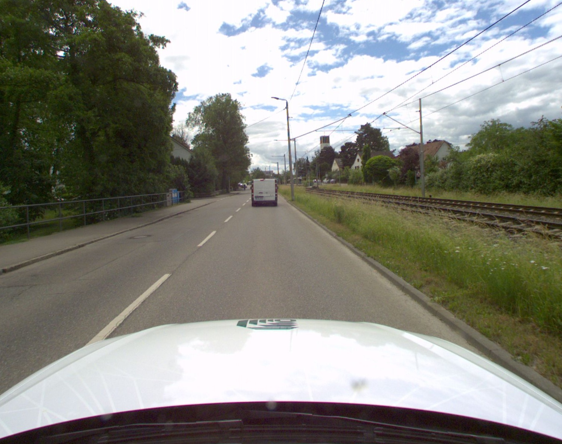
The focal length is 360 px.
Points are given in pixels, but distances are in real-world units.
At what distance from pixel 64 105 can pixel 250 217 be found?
384 inches

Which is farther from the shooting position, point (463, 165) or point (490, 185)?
point (463, 165)

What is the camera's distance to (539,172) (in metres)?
27.9

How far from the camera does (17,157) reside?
71.8ft

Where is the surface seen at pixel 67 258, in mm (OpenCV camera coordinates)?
(-5159, 863, 8602)

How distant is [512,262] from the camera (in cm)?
393

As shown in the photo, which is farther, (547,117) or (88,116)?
(547,117)

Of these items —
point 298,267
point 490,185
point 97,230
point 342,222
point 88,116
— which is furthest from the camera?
point 490,185

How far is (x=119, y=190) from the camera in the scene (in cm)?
2082

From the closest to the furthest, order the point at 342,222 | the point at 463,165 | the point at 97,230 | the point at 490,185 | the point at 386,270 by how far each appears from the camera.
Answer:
1. the point at 386,270
2. the point at 342,222
3. the point at 97,230
4. the point at 490,185
5. the point at 463,165

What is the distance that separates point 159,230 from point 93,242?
281 cm

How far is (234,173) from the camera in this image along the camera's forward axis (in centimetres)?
7750

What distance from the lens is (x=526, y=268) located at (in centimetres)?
402

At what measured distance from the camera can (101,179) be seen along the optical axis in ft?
63.8

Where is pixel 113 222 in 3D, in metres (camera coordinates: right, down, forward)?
(-8.12, 0.00, 17.11)

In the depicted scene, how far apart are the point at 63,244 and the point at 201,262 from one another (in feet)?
19.3

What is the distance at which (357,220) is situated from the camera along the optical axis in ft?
33.8

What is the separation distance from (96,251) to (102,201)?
40.1ft

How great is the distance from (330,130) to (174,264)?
2640cm

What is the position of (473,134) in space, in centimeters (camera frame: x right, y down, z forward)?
(3239, -1488, 6228)

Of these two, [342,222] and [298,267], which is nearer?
[298,267]

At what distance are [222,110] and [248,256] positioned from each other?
63.6m

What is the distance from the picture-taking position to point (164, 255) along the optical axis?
814cm
